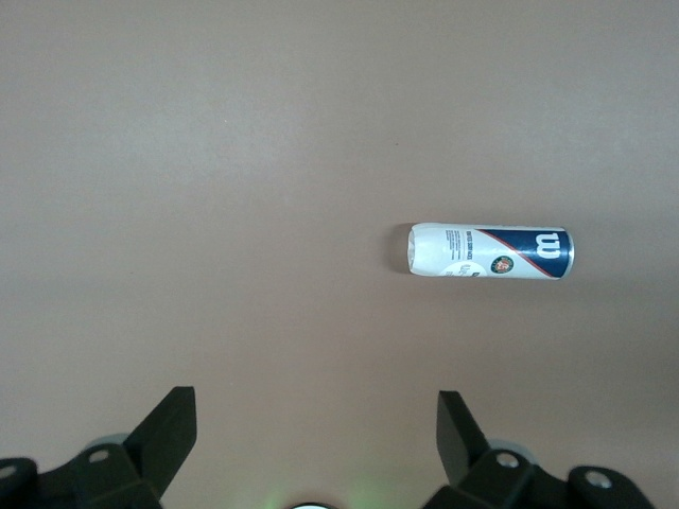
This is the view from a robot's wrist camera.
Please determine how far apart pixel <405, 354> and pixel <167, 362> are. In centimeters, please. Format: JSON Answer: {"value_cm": 38.2}
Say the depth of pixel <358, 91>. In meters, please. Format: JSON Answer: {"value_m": 0.571}
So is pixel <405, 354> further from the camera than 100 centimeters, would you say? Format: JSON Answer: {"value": false}
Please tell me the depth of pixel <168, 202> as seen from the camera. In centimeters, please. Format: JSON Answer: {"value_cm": 60.4}
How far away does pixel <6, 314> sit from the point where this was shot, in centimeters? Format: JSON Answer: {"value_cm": 64.1}
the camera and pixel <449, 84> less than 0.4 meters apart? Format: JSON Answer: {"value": false}
